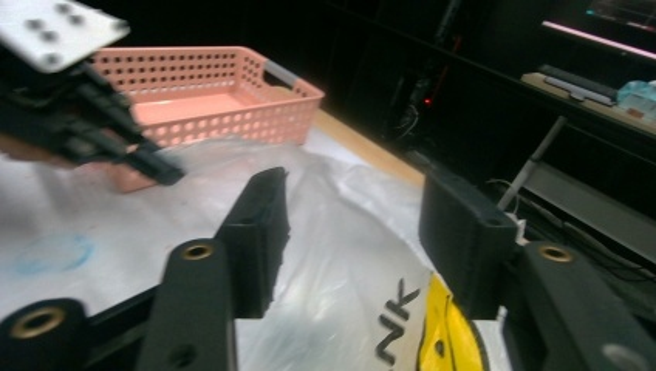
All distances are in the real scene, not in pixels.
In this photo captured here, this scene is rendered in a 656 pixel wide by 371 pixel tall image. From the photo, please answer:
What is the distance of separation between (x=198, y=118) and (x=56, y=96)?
14.5cm

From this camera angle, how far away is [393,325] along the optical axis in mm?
290

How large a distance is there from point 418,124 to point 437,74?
0.995 feet

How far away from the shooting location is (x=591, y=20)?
1236 mm

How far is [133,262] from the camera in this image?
0.29 meters

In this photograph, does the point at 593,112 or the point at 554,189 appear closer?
the point at 593,112

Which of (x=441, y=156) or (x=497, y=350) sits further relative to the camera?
(x=441, y=156)

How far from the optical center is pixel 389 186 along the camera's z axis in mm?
484

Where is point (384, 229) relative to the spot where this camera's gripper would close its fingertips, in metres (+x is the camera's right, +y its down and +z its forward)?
(0.057, 0.045, 0.278)

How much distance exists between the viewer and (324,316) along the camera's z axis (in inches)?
11.25

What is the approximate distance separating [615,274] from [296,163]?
183.0 centimetres

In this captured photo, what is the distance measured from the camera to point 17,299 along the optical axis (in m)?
0.24

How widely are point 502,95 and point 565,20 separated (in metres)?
0.41

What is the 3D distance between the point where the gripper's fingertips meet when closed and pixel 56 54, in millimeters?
197

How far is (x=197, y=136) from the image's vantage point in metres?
0.37

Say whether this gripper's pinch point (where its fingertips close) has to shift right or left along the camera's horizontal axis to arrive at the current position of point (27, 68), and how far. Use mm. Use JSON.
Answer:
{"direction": "left", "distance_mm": 179}

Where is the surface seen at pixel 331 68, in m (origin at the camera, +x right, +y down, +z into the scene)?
(0.021, -0.541, 1.561)

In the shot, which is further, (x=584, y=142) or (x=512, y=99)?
(x=512, y=99)

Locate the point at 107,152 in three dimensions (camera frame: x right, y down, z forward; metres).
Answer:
(-0.153, -0.023, 0.232)

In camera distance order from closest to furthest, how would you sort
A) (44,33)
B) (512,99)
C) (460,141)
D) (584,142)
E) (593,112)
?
(44,33) → (593,112) → (584,142) → (512,99) → (460,141)

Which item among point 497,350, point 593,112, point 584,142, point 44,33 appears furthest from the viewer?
point 584,142

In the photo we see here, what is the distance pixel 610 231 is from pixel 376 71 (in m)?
1.21

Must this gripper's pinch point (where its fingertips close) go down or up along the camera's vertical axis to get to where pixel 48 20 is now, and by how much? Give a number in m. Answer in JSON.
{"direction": "up", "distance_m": 0.099}

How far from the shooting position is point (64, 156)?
0.22m

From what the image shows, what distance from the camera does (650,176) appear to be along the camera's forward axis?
1.26 metres

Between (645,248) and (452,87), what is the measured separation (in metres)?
1.16

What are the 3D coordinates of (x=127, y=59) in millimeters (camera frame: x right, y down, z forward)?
(-280, -177, 468)
